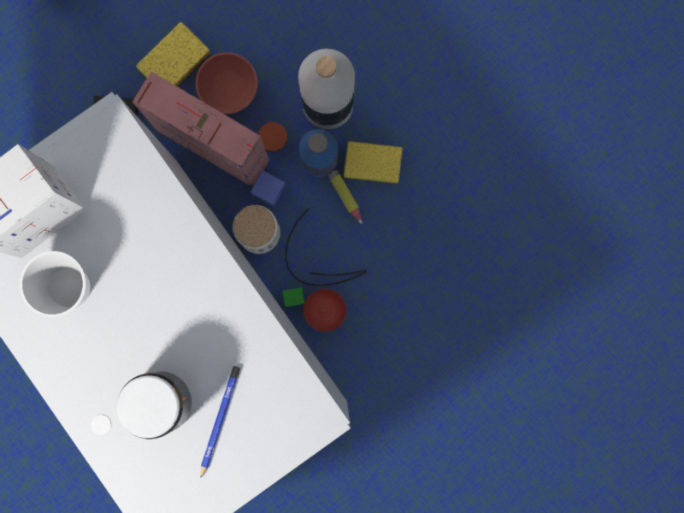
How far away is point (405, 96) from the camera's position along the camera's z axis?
2260 millimetres

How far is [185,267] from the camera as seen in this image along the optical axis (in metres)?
1.636

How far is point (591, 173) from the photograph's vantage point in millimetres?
2252

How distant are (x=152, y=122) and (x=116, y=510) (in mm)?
657

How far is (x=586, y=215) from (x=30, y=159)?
1.099 meters

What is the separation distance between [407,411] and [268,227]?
15.90 inches

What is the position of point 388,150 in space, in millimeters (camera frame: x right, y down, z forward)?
(80, -180, 2226)

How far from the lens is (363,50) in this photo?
2265 millimetres

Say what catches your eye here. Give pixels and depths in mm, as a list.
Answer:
- cube [268, 188]: 2205 mm

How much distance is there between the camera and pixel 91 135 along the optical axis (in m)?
1.646

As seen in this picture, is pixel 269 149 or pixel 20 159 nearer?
pixel 20 159

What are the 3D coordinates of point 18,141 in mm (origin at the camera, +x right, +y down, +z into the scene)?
(-559, -199, 2253)

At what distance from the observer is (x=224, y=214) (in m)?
2.246

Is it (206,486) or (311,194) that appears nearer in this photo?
(206,486)

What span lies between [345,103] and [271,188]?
0.218m

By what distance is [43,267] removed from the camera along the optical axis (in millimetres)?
1585

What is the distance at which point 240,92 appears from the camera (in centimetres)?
225.6

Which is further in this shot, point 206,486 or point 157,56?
point 157,56
